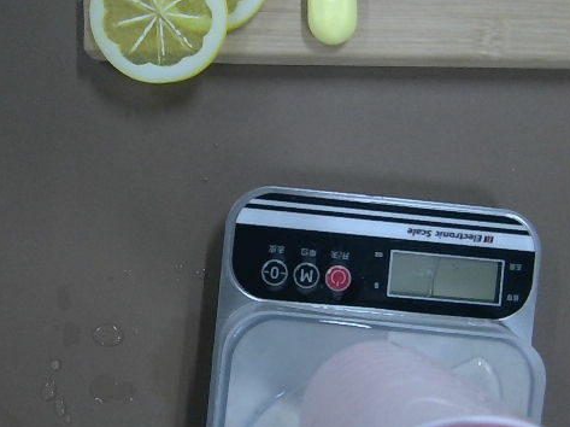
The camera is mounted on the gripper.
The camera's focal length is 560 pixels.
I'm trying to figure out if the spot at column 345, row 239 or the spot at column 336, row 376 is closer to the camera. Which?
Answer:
the spot at column 336, row 376
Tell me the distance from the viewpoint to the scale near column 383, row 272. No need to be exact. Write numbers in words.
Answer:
twenty-six centimetres
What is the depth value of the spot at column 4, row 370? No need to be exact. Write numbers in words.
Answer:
twenty-six centimetres
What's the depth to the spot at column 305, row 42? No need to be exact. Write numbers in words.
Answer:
twenty-five centimetres
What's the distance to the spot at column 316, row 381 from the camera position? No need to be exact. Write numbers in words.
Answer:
twenty-one centimetres
